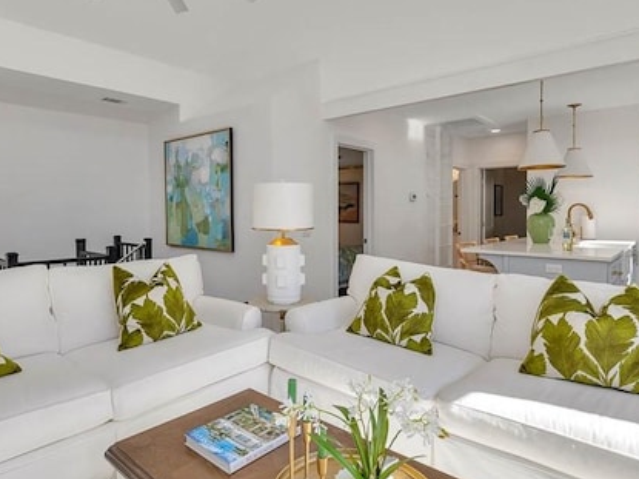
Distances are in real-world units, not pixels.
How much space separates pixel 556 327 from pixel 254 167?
2.87 meters

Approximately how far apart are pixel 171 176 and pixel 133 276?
8.70 feet

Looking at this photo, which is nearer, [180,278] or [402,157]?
[180,278]

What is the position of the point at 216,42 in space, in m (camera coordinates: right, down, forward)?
(-1.01, -1.92, 4.04)

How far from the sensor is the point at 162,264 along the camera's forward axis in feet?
9.08

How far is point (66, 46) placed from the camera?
3.73 meters

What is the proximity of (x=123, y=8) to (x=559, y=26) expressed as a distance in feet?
10.7

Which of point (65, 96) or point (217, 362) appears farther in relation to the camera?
point (65, 96)

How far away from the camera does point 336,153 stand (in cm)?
423

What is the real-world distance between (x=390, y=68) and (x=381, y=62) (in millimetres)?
109

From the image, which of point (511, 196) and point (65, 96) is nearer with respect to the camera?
point (65, 96)

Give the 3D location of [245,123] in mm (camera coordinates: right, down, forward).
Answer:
(-733, -1130, 4095)

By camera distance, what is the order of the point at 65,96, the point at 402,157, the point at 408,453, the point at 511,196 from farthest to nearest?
the point at 511,196, the point at 402,157, the point at 65,96, the point at 408,453

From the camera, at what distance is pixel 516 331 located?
7.36 feet

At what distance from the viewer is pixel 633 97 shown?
477 cm

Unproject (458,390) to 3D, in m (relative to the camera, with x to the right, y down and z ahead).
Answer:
(0.56, 0.62, 1.85)

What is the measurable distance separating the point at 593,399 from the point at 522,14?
246 centimetres

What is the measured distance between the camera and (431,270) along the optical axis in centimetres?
259

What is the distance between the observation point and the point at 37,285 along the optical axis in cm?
223

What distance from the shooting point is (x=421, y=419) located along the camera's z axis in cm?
101

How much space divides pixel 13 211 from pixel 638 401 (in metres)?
5.13

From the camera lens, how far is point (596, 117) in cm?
526

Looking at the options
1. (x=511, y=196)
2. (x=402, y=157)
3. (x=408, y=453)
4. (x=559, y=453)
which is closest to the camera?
(x=559, y=453)
